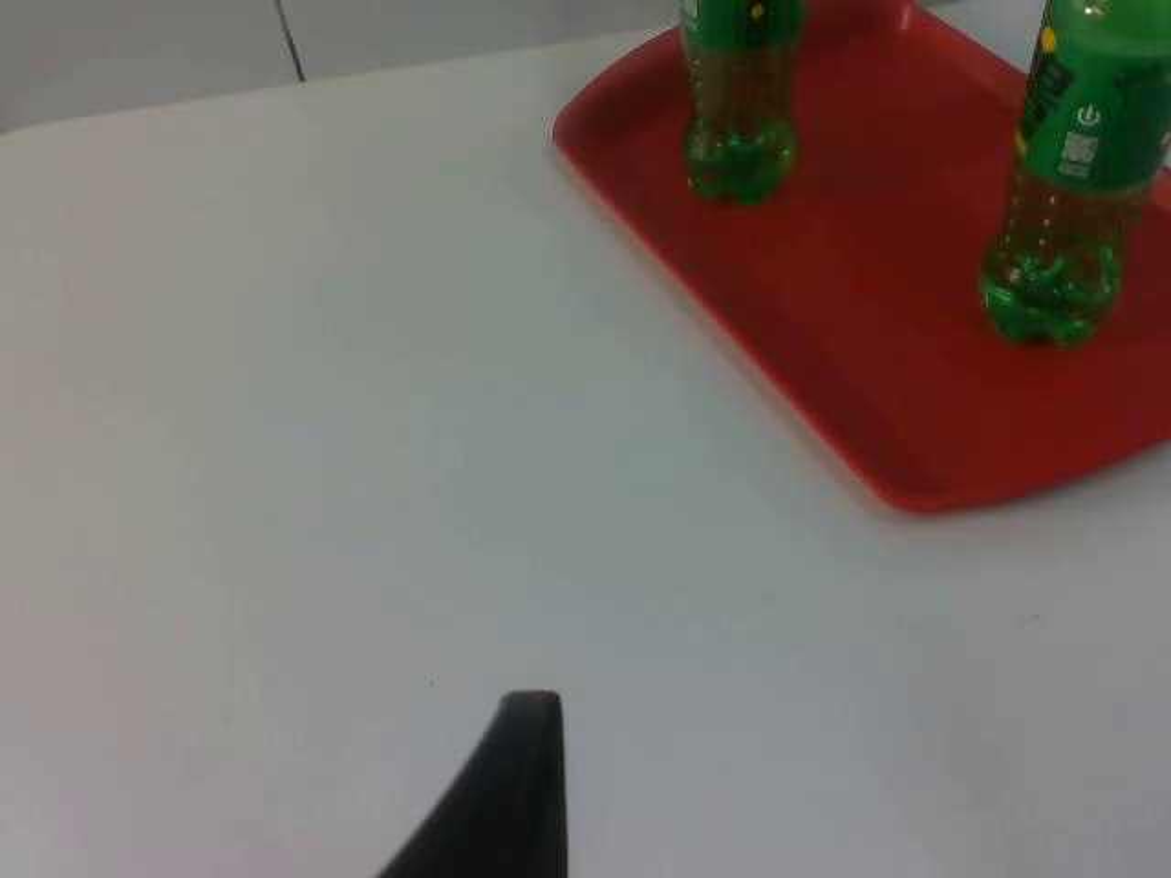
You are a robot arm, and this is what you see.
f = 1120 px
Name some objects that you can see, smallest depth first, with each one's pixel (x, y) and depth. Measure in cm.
- green plastic bottle: [1093, 138]; 44.5 cm
- red tray: [855, 291]; 56.5 cm
- green plastic bottle: [740, 138]; 58.4 cm

